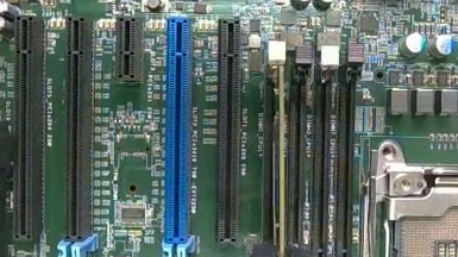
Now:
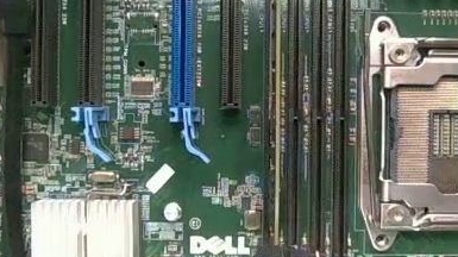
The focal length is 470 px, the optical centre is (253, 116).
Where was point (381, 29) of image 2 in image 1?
[386, 152]
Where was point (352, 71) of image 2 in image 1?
[356, 199]
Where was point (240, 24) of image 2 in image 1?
[238, 149]
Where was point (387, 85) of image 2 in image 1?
[391, 217]
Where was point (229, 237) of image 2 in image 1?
out of view
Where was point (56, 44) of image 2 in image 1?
[41, 168]
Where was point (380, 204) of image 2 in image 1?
out of view
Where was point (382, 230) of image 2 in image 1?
out of view
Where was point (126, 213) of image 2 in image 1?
out of view
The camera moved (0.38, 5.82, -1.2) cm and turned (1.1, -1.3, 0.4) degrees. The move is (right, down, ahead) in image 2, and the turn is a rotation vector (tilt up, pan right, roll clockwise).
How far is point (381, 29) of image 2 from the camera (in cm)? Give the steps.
In image 1: (386, 152)
Lens distortion: small
Without the rotation = (386, 152) rotated by (-1.1, 1.3, -0.4) degrees = (398, 160)
Shift in y = 160 − 29 = 131 px
Pixels from centre = 160 − 116 = 44 px
Depth = (focal length × move down − pixels from centre × move ahead) ÷ shift = (470 × 5.82 − 44 × (-1.2)) ÷ 131 = (2735.4 − (-52.8)) ÷ 131 = 2788.2 ÷ 131 = 21.3 cm
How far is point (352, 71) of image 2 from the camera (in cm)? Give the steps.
In image 1: (356, 199)
Lens distortion: small
Without the rotation = (356, 199) rotated by (-1.1, 1.3, -0.4) degrees = (368, 208)
Shift in y = 208 − 71 = 137 px
Pixels from centre = 208 − 116 = 92 px
Depth = (focal length × move down − pixels from centre × move ahead) ÷ shift = (470 × 5.82 − 92 × (-1.2)) ÷ 137 = (2735.4 − (-110.4)) ÷ 137 = 2845.8 ÷ 137 = 20.8 cm
